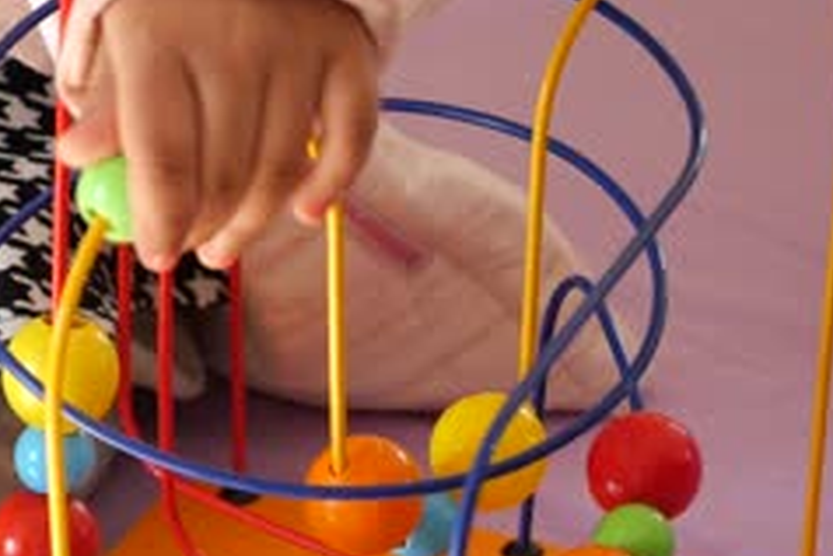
1. how wide would u say the orange wooden bead at (365, 512) is
0.022 meters.
2. Please tell me the depth of the orange wooden bead at (365, 512) as seen from the camera.
0.678 meters.
